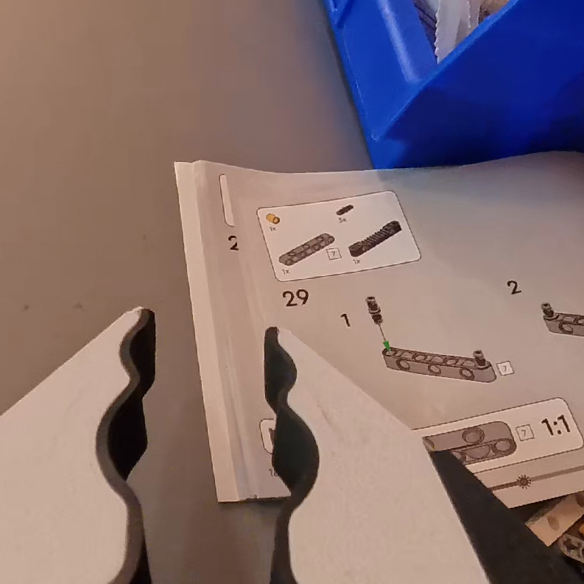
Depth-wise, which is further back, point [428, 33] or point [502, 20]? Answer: point [428, 33]
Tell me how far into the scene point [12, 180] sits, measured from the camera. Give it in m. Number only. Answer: 0.193
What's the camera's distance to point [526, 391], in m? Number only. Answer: 0.200
